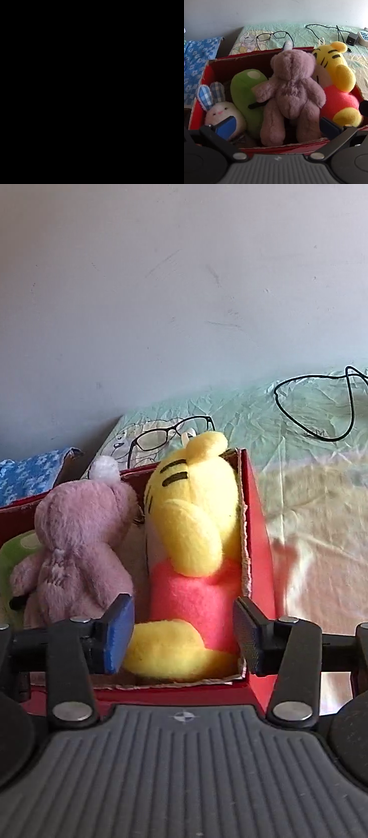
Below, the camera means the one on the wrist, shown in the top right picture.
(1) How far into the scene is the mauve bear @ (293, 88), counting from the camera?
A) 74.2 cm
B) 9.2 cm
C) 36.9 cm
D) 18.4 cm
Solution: D
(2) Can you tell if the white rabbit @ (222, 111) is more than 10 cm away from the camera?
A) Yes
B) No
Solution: A
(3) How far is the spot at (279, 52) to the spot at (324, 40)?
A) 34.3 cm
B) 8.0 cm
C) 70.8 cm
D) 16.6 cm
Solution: A
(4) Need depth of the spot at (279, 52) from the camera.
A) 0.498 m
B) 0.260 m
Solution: B
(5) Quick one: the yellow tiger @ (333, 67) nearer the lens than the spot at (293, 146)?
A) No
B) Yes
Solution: A
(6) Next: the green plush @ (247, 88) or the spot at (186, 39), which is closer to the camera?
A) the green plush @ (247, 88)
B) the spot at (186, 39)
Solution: A
